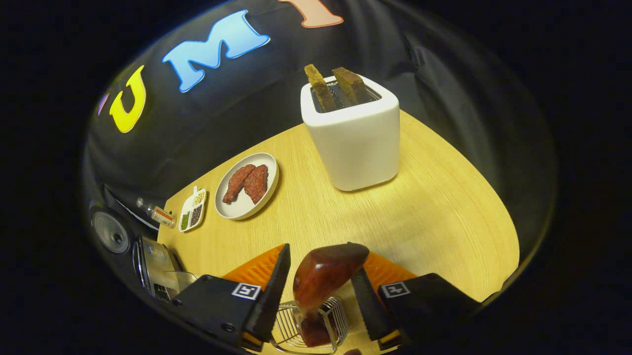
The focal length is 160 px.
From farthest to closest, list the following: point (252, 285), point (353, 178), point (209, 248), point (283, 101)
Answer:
1. point (283, 101)
2. point (209, 248)
3. point (353, 178)
4. point (252, 285)

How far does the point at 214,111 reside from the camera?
0.412 m

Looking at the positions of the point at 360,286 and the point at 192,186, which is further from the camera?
the point at 192,186

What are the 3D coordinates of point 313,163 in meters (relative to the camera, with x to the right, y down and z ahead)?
(-0.009, -0.046, 0.356)

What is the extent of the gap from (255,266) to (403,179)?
0.256m

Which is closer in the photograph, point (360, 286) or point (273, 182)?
point (360, 286)

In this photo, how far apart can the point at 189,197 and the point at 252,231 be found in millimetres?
379

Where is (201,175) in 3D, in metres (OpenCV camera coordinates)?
(-0.523, -0.028, 0.575)

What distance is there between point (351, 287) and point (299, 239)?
0.123 meters

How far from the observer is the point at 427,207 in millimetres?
198

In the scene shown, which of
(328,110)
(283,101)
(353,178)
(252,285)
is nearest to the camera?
(252,285)

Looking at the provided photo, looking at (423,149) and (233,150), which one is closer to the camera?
(423,149)

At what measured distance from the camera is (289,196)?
31.9 cm

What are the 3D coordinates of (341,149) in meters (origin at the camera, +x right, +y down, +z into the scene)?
(0.030, -0.044, 0.189)

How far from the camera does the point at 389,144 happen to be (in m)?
0.185

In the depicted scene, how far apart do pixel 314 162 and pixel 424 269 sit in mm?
319

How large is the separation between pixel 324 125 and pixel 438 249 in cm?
23.9

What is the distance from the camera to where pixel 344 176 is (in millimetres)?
236

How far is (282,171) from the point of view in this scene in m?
0.376

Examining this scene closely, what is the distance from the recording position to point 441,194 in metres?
0.198

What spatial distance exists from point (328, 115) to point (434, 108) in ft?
2.024

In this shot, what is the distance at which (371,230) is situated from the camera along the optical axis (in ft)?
0.709

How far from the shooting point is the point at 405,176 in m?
0.247
